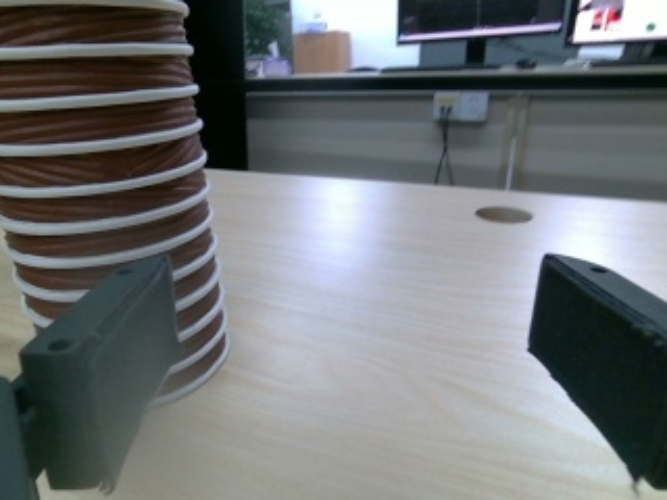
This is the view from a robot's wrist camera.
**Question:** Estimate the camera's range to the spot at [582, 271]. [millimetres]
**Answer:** Depth: 90 mm.

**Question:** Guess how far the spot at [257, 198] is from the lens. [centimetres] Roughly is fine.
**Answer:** 49 cm, roughly.

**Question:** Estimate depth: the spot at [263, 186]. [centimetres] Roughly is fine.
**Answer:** I'd say 54 cm.

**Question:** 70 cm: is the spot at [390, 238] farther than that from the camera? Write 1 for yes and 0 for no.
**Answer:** 0

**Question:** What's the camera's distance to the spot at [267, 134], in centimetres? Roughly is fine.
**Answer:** Maybe 185 cm.

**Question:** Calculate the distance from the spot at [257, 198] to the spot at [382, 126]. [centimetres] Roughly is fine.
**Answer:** Somewhere around 124 cm.

